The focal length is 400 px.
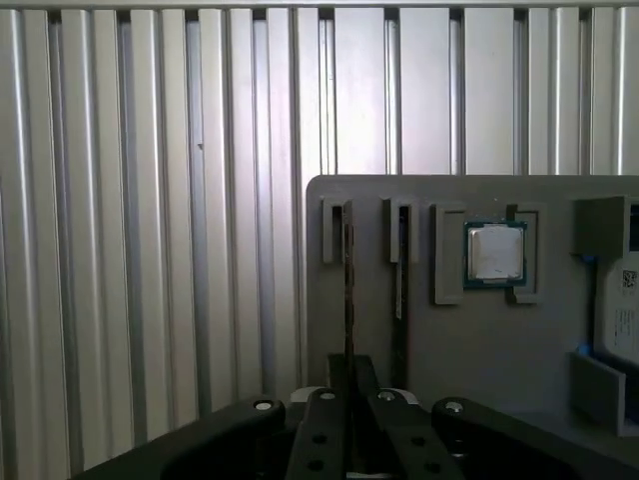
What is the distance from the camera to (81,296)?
0.234 metres

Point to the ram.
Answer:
(346, 301)

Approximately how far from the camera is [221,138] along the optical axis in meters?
0.233

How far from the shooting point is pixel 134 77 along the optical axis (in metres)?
0.230

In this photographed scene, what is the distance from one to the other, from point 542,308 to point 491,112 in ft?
0.398

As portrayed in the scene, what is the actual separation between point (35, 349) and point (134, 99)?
161mm

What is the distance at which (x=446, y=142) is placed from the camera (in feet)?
0.775

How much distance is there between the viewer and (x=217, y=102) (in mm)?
232

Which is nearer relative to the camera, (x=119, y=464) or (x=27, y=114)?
(x=119, y=464)

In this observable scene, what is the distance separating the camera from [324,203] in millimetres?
216

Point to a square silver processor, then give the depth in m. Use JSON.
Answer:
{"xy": [493, 252], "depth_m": 0.220}

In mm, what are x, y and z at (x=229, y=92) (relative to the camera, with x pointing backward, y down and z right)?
(-232, -90, -54)

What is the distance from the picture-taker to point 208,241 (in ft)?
0.770

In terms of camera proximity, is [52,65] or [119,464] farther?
[52,65]

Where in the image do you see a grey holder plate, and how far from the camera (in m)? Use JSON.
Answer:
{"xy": [479, 350], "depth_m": 0.234}

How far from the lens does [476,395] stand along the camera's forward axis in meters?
0.235

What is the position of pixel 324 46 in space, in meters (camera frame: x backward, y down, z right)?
(-0.233, -0.117, 0.003)

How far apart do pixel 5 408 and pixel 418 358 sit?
0.251m

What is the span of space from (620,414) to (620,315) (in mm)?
51
